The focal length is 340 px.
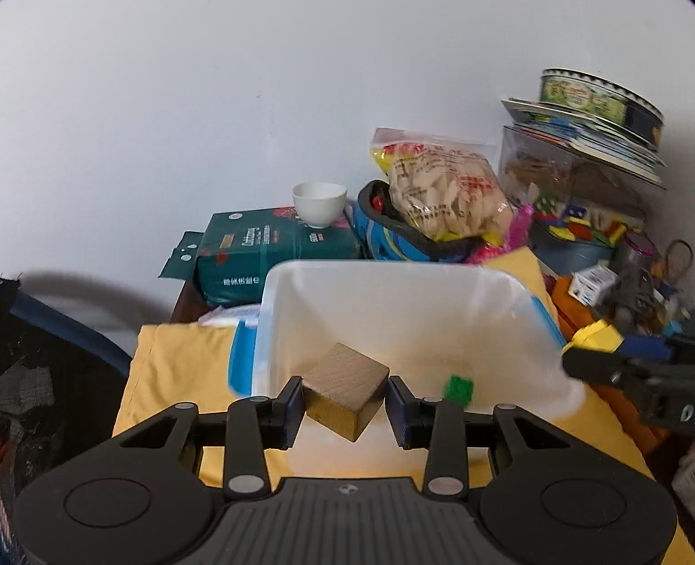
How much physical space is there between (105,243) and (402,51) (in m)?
0.74

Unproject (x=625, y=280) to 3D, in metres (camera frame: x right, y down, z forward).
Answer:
(0.431, -0.013, 0.391)

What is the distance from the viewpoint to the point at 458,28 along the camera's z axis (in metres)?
0.51

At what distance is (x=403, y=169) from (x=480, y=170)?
143 mm

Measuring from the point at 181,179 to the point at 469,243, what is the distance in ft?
1.85

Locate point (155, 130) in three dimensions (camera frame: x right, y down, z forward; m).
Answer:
(-0.365, -0.301, 0.525)

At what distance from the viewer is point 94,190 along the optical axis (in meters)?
0.55

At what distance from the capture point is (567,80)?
15.29 inches

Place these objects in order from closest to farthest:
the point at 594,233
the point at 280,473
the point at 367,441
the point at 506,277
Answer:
the point at 367,441, the point at 280,473, the point at 506,277, the point at 594,233

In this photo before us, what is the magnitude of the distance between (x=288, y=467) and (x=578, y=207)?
63.6cm

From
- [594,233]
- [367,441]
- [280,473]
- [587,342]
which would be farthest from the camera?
[594,233]

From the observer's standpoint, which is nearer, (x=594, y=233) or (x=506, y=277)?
(x=506, y=277)

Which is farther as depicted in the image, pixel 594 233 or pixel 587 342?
pixel 594 233

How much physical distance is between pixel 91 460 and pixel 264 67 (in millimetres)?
638

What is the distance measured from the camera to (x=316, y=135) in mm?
604

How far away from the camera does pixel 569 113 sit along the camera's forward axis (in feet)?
1.33

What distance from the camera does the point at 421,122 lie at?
2.032 feet

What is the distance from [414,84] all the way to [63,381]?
94.1 centimetres

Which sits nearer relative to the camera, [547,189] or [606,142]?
[606,142]

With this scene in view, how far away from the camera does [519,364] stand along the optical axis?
31.9 cm

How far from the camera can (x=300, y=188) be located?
579mm

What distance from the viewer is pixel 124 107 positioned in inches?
18.88

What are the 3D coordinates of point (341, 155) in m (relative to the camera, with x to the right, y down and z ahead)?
(-0.011, -0.251, 0.633)
